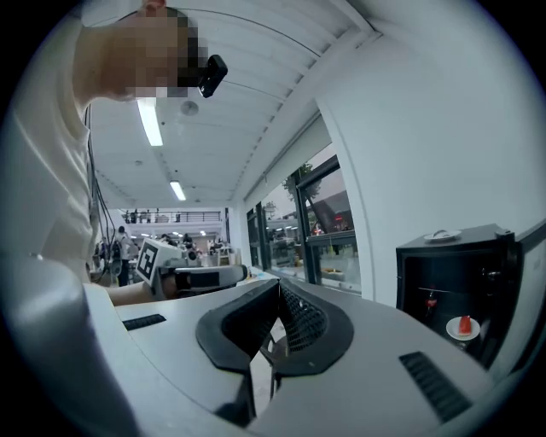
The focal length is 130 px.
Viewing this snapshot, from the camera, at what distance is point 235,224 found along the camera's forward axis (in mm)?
4264

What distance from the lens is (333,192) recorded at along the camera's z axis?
55.98 inches

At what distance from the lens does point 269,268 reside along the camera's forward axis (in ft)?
9.786

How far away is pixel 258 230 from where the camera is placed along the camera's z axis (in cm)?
320.9

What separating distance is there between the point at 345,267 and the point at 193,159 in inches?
127.30

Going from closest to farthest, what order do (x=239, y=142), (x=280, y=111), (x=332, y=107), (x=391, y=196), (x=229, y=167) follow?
(x=391, y=196)
(x=332, y=107)
(x=280, y=111)
(x=239, y=142)
(x=229, y=167)

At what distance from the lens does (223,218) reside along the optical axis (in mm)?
4449

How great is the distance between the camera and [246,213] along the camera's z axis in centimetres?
402.0

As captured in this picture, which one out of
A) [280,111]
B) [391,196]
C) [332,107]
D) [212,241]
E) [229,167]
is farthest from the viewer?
[212,241]

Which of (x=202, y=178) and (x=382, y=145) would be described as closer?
(x=382, y=145)

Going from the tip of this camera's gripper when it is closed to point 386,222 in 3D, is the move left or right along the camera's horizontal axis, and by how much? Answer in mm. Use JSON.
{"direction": "right", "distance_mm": 675}

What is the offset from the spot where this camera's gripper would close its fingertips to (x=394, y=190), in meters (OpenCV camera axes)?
(0.705, -0.217, 0.516)

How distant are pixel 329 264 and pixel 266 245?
180.7cm

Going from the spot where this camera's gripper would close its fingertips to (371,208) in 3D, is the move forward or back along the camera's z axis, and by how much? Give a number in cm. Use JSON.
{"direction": "forward", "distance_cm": 65.5}

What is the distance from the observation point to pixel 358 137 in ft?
2.585

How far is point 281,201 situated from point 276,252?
1.073m

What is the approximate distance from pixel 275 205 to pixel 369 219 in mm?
1880

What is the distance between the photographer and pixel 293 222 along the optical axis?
2.054 m

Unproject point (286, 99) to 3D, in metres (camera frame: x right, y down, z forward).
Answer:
(0.089, -1.623, 1.400)

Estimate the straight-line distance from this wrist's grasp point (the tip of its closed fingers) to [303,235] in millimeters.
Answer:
1657

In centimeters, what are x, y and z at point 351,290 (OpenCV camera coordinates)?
(80.6, 82.5, 123.6)

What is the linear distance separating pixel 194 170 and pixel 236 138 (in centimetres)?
139.0

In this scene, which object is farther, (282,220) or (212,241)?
(212,241)

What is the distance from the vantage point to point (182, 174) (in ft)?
8.562

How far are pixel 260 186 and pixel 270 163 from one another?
2.346 feet

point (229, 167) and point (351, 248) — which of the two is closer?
point (351, 248)

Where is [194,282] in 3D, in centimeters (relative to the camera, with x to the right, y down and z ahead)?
(-11.7, 8.9, 14.6)
